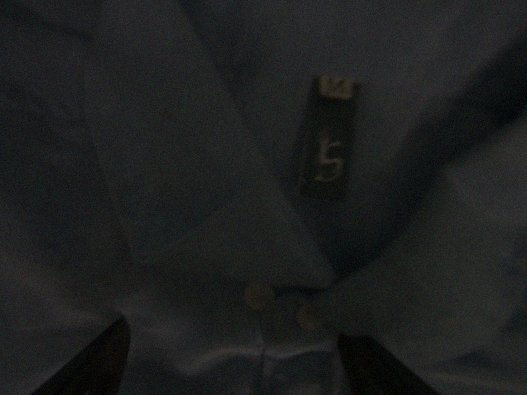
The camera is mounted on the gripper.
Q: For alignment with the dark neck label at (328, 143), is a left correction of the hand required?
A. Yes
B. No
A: B
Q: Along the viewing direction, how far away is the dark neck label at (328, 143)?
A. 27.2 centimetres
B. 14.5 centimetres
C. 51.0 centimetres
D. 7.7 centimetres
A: D
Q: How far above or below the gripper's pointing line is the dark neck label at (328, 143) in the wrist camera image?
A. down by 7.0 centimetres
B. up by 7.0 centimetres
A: B
